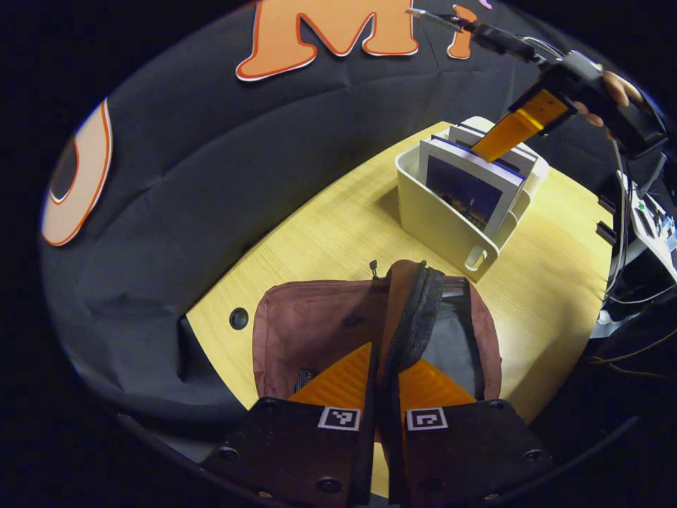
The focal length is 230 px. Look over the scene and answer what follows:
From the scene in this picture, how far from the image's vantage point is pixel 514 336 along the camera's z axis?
30.2cm

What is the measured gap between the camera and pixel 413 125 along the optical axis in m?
0.559

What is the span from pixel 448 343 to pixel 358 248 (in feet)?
0.919

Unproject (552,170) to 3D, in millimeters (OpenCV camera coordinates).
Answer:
(699, -337, 448)

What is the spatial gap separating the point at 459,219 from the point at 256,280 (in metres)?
0.433

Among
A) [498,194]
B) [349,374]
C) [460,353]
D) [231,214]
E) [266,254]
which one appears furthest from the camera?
[266,254]

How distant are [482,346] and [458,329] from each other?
0.053 meters

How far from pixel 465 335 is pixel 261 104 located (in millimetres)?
521

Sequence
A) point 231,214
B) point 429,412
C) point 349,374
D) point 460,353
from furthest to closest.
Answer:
1. point 231,214
2. point 460,353
3. point 349,374
4. point 429,412

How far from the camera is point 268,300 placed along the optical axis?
0.339m

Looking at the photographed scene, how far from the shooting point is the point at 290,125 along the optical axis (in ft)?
1.052

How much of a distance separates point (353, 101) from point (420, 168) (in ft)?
0.705

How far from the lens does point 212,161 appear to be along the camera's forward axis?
27.8 cm

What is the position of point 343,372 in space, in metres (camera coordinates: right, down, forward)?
(0.000, 0.068, 0.100)

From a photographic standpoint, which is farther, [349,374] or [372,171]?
[372,171]

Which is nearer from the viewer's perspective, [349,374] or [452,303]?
[349,374]

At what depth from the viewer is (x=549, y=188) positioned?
1.419ft

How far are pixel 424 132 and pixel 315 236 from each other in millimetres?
544

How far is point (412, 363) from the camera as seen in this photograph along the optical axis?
4.12 inches

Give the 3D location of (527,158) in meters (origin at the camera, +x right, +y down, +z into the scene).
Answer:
(0.273, -0.169, 0.219)

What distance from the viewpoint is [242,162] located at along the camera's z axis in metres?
0.319

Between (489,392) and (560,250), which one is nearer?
(489,392)

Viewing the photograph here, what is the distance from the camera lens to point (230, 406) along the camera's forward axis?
414mm
